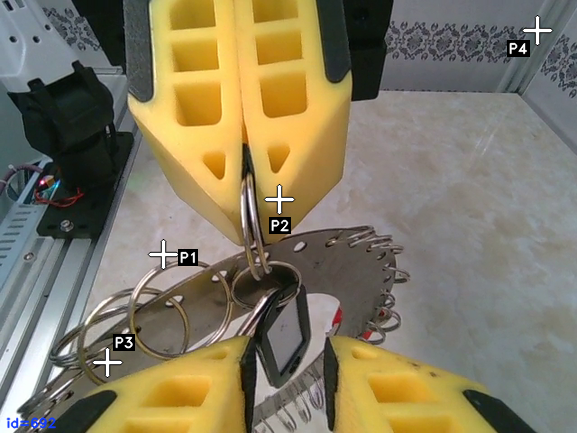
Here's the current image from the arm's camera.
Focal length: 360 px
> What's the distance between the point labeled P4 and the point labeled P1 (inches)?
Approximately 31 inches
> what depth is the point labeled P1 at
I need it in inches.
Approximately 16 inches
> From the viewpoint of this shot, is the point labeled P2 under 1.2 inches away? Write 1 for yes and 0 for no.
0
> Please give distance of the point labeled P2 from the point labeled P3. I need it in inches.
Approximately 3 inches
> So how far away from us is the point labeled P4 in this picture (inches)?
Approximately 27 inches
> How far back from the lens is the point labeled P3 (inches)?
Approximately 4 inches
